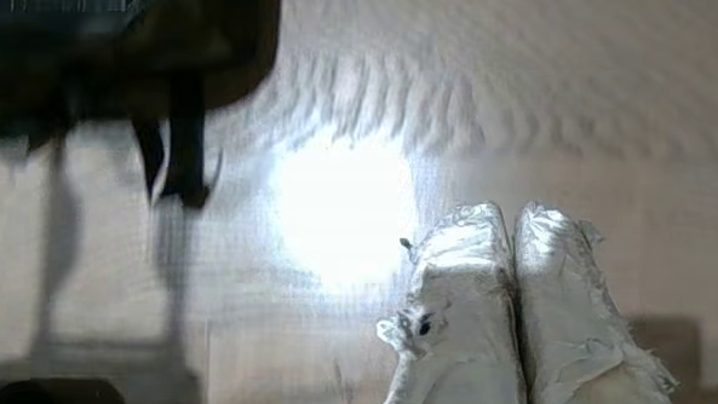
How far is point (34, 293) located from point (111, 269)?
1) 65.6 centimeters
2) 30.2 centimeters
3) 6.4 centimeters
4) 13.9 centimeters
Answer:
3)
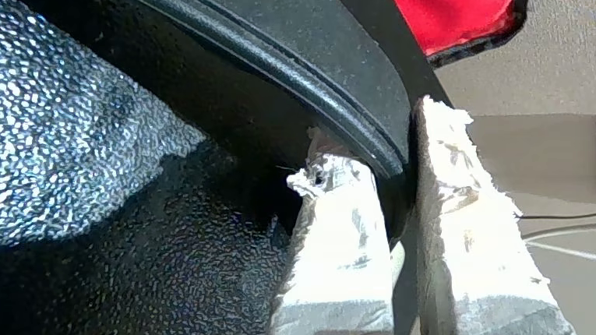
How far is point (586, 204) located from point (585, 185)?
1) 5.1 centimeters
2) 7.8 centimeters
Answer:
1)
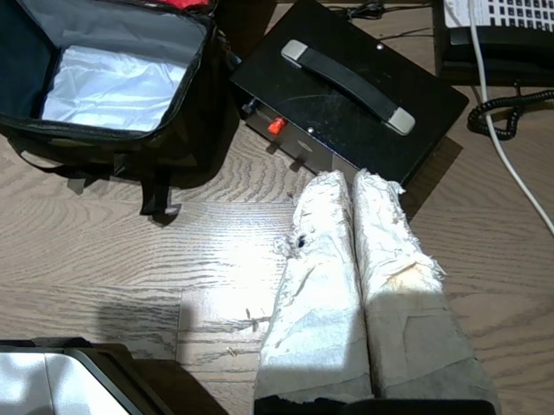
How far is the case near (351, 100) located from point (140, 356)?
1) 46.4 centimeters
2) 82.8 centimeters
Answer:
1)
